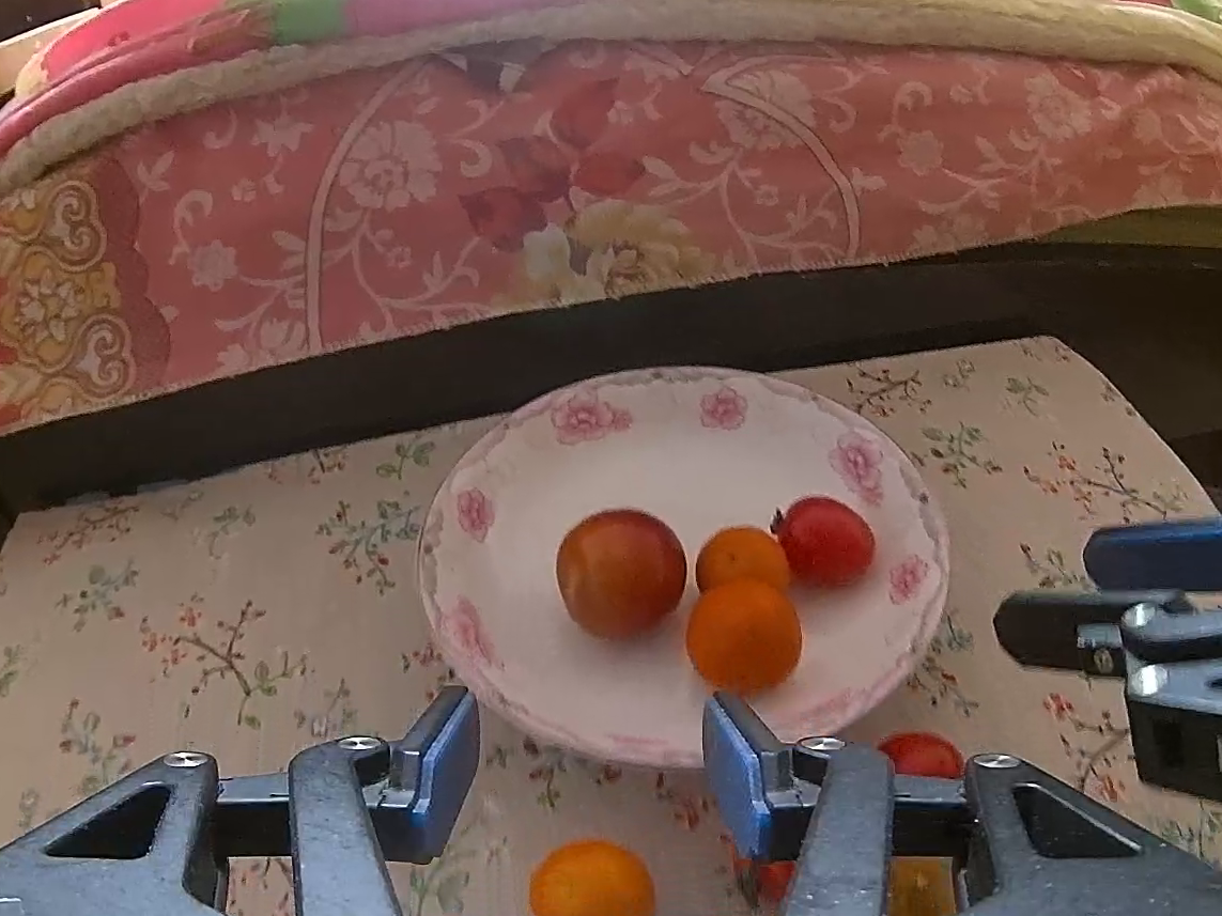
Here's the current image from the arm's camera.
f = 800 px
A scan reads the image's pixels row by row starting from the bottom. Which does it reach first, the loose orange seen at <593, 884> or the large red-brown fruit seen at <622, 572>?
=> the loose orange
Suppose the picture is reflected across a vertical line. Would the loose orange seen at <593, 884> then sit to the right or left of the small red fruit seen at <829, 540>?
=> right
If the image is split into two equal columns numbered 0 and 1 from the left, which holds the loose red fruit seen at <919, 754>, column 1 or column 0?
=> column 1
Does nudging the large red-brown fruit seen at <622, 572> toward the right edge of the picture mean closing in on the small red fruit seen at <829, 540> sideways?
=> yes
